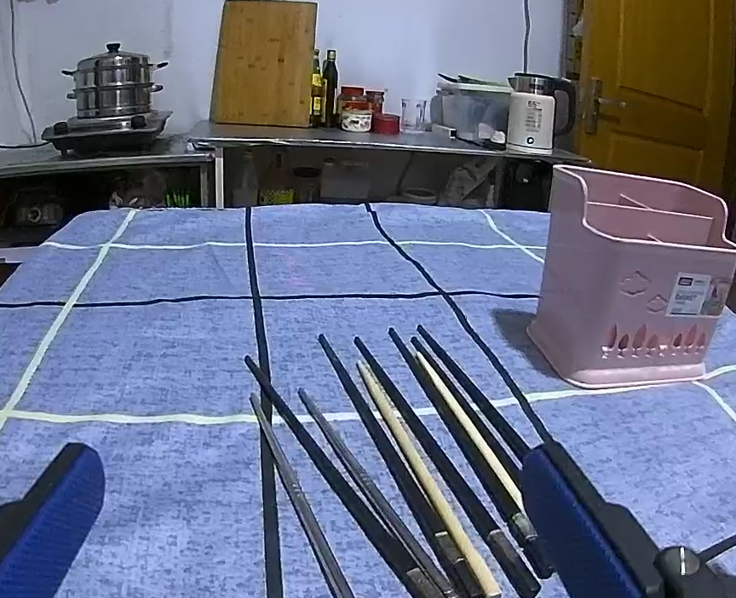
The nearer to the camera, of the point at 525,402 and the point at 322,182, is the point at 525,402.
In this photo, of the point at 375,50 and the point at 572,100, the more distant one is the point at 375,50.
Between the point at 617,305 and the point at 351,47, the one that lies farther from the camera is the point at 351,47.
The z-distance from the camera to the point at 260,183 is 5.4 ft.
